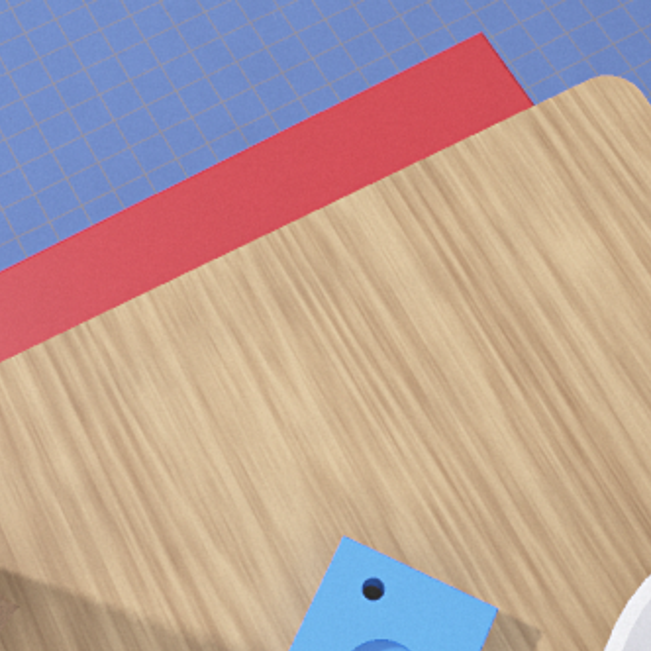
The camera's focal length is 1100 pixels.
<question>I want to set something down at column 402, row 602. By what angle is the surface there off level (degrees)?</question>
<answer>approximately 0°</answer>
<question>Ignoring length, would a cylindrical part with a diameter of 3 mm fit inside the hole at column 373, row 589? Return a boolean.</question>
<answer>true</answer>
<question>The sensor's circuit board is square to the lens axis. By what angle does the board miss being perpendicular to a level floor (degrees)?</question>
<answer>approximately 69°</answer>
